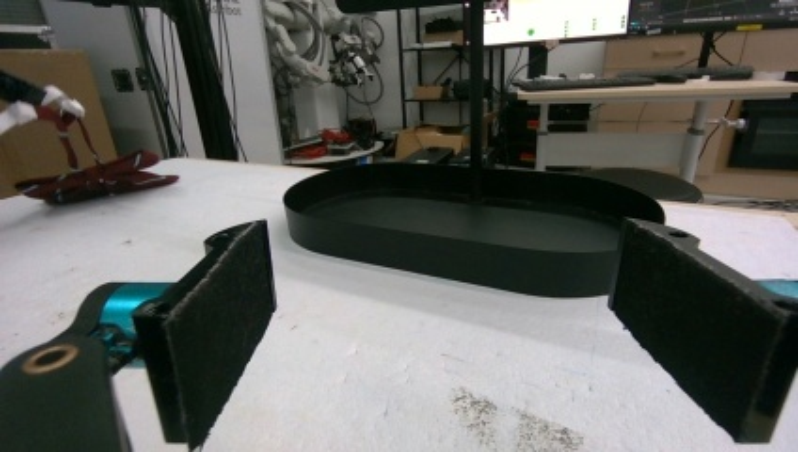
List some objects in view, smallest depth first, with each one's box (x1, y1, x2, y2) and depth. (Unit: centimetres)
- black oval tray: [284, 164, 664, 298], 32.8 cm
- dark red bag: [15, 107, 179, 203], 50.3 cm
- black keyboard: [617, 66, 755, 81], 142.3 cm
- black keyboard: [512, 77, 655, 92], 143.3 cm
- cardboard box: [0, 49, 117, 198], 147.1 cm
- wooden desk: [518, 81, 798, 183], 164.7 cm
- cardboard box: [395, 113, 497, 160], 277.9 cm
- cardboard box: [422, 30, 465, 45], 305.5 cm
- cardboard box: [414, 85, 450, 100], 311.0 cm
- black metal shelf: [395, 8, 501, 128], 321.7 cm

